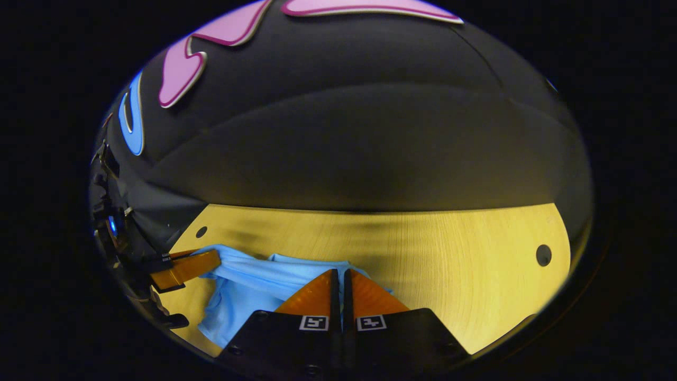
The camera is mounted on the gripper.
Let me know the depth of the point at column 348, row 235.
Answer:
285 millimeters
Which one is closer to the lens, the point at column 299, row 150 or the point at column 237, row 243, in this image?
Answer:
The point at column 299, row 150
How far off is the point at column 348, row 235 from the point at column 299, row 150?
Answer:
180 millimeters
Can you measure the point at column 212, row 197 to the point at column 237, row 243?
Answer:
193 millimeters
